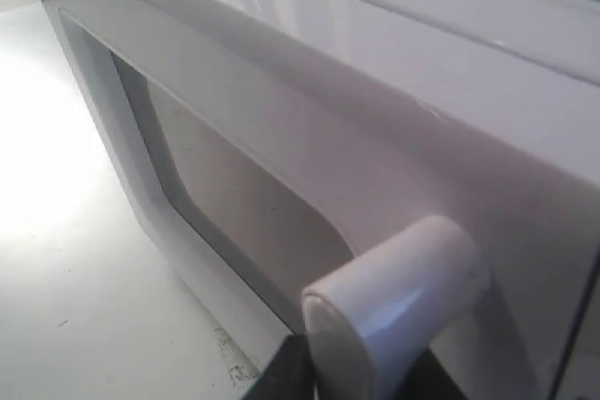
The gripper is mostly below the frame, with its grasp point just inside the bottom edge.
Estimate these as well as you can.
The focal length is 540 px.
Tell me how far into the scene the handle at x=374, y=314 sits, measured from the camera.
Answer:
Around 92 mm
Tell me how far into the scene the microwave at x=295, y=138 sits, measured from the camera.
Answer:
Around 146 mm
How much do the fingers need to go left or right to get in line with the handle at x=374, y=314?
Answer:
4 mm right
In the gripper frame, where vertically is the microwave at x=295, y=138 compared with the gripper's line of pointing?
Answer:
46 mm up
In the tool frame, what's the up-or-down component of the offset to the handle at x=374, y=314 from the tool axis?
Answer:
28 mm up
